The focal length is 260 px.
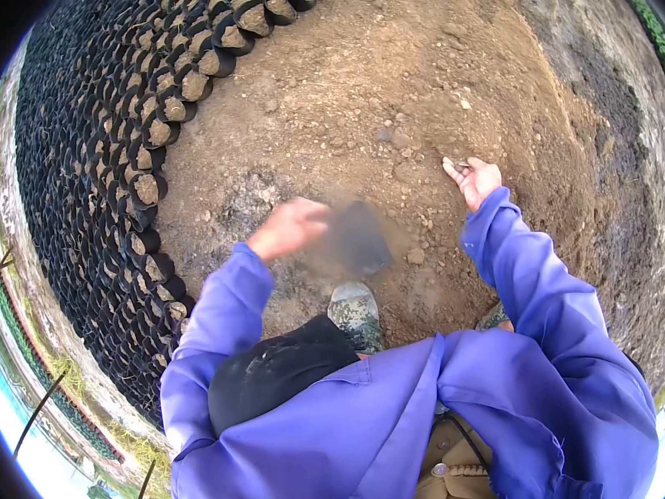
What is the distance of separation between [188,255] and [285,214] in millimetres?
324

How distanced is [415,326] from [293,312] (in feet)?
0.934

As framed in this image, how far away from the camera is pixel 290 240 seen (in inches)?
14.22

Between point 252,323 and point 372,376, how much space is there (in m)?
0.202

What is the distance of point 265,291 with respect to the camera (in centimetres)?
35.9

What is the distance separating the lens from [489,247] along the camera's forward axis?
34.9 centimetres

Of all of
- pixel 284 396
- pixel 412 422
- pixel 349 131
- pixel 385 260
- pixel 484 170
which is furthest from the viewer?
pixel 385 260

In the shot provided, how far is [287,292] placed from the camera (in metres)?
0.562

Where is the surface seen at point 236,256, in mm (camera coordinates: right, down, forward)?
(-127, 9, 324)

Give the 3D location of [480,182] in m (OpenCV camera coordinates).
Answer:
(0.239, -0.111, 0.360)

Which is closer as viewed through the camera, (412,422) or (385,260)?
(412,422)

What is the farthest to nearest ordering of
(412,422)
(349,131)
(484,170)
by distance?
1. (349,131)
2. (484,170)
3. (412,422)

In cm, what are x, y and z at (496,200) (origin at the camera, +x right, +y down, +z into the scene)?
(24.7, -7.7, 32.8)

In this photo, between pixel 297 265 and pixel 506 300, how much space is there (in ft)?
1.318

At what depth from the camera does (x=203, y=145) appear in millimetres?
465

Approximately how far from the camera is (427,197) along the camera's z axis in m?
0.450

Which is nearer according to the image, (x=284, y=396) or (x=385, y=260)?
(x=284, y=396)

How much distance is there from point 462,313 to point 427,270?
14.5 centimetres

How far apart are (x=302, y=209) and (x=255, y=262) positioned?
0.113 m

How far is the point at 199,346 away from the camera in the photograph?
29.3 centimetres

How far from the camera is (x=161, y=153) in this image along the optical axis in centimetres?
46.4

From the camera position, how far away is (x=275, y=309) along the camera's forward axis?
0.576 m

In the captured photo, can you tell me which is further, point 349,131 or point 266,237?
point 349,131
